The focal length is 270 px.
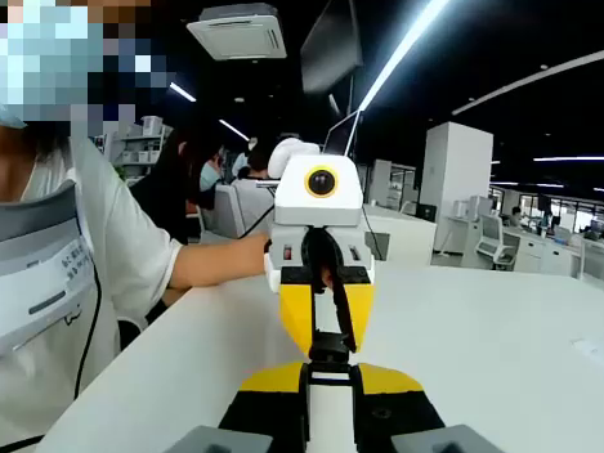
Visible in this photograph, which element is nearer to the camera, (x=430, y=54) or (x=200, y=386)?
(x=200, y=386)

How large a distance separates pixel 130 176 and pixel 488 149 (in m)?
7.013

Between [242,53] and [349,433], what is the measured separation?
12.070 ft

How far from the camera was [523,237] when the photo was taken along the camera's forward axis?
2213 millimetres

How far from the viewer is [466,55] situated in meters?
2.393

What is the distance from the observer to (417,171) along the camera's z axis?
5.268 meters

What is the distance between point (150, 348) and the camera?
0.745 feet

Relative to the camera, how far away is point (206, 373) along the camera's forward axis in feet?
0.673

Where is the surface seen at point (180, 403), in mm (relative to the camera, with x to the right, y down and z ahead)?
(-99, 133, 162)

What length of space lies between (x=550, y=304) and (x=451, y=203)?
440.6 centimetres

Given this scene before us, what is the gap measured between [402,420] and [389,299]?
1.248 ft

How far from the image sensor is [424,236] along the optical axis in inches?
79.66

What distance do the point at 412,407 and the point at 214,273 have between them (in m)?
0.373

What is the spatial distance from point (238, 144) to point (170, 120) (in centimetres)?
164.6

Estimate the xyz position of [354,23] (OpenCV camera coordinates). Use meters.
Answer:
(0.126, -0.580, 0.600)

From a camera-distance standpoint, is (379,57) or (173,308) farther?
(379,57)

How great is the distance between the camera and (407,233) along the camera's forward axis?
2.044 meters

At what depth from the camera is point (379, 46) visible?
9.060ft

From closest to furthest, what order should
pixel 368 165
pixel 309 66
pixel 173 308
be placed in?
pixel 173 308, pixel 309 66, pixel 368 165

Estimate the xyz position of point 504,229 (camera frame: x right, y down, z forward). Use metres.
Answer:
(2.523, -0.013, 2.725)

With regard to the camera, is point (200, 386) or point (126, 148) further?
point (126, 148)

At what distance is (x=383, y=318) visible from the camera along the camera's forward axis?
13.54 inches

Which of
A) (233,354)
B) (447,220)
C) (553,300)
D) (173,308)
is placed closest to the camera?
(233,354)
